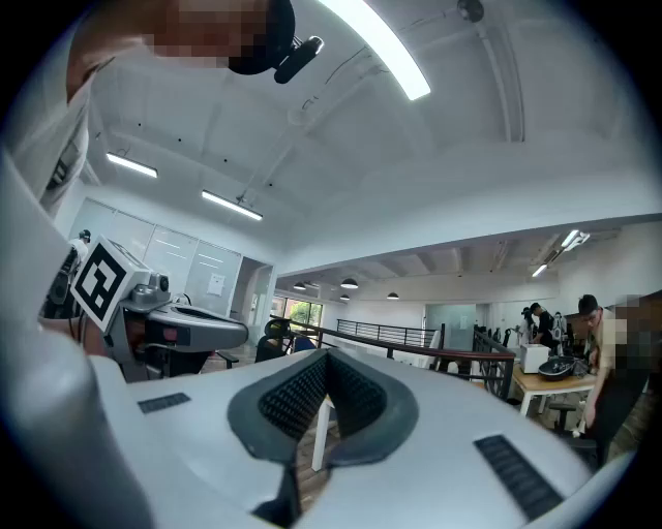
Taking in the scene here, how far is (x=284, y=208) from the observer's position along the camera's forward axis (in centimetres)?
362.9

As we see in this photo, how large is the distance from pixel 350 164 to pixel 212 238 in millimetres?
3352

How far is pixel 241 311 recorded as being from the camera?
486.8 cm

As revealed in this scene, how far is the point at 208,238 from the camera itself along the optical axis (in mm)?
3010

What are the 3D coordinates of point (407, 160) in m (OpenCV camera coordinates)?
(1.300, -1.882, 2.169)

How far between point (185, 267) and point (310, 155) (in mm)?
3416

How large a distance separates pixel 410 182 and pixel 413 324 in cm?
597.2

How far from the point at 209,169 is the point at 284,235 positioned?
2.55 metres

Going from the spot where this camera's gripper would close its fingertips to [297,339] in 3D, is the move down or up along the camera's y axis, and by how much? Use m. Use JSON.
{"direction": "down", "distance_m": 0.965}

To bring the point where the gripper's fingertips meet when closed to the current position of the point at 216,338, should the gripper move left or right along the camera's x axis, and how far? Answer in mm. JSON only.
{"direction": "left", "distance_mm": 110}

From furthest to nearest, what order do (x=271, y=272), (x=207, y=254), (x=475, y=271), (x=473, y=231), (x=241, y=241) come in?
(x=475, y=271) → (x=271, y=272) → (x=241, y=241) → (x=207, y=254) → (x=473, y=231)

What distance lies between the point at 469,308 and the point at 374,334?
4.33 meters

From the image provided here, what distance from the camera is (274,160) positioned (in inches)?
96.42

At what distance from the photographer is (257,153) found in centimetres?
229.6

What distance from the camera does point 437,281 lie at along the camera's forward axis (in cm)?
582.0

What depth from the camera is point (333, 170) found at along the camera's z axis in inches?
103.39

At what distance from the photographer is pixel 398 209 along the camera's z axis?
6.817ft

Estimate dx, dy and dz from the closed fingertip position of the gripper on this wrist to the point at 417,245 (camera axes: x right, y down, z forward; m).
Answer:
(1.053, -0.362, 1.618)

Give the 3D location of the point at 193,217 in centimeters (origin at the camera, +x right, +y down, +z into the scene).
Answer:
(-313.0, -123.0, 279.0)

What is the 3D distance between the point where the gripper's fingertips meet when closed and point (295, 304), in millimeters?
6961

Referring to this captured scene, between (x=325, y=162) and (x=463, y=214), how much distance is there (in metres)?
2.34

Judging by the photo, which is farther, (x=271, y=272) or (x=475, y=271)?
(x=475, y=271)

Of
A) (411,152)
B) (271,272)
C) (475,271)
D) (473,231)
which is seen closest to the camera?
(473,231)

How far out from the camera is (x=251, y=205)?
3.48 meters

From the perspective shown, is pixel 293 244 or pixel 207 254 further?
pixel 293 244

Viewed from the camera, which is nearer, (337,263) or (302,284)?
(337,263)

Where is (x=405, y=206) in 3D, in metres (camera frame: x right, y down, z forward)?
(1.073, -0.926, 1.998)
